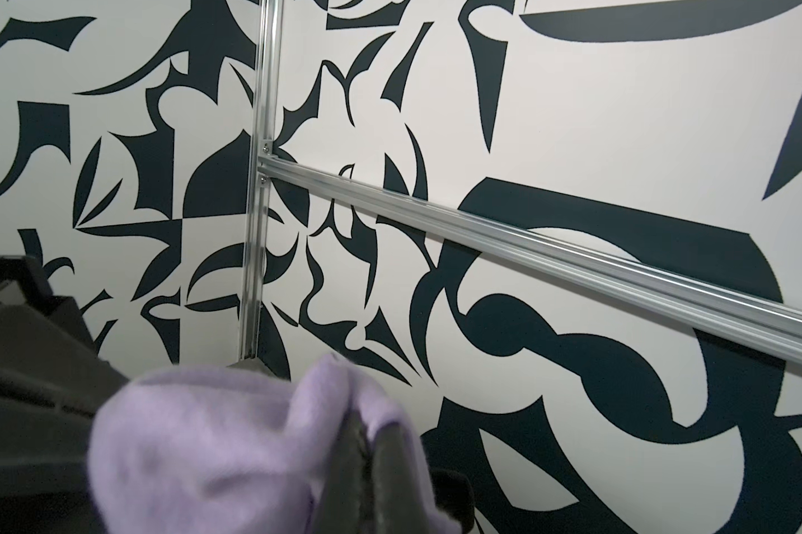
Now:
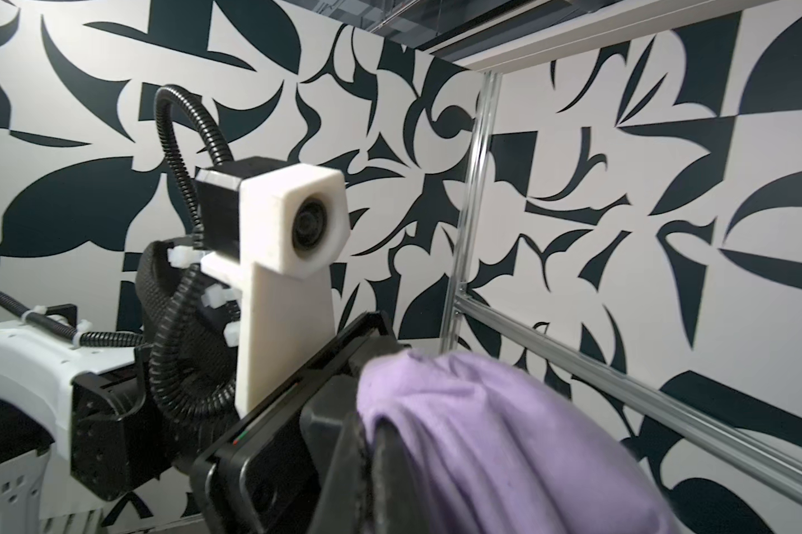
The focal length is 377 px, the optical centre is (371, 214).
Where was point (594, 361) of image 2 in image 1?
[397, 194]
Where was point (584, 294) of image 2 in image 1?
[386, 118]
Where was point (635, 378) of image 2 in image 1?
[435, 202]
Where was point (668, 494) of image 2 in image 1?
[463, 319]
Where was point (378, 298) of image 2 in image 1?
[138, 161]
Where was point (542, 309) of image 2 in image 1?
[347, 150]
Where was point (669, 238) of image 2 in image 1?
[471, 17]
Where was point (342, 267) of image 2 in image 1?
[61, 110]
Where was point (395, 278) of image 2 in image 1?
[165, 133]
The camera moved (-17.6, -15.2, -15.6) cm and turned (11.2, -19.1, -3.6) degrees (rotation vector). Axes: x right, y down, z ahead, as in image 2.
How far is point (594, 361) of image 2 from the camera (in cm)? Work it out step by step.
Same point in image 1: (397, 194)
Lens distortion: small, but non-square pixels can throw off triangulation
Estimated depth ≈ 64.7 cm
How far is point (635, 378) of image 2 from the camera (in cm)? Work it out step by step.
Same point in image 1: (435, 202)
Lens distortion: small, but non-square pixels can throw off triangulation
Estimated depth ≈ 59.4 cm
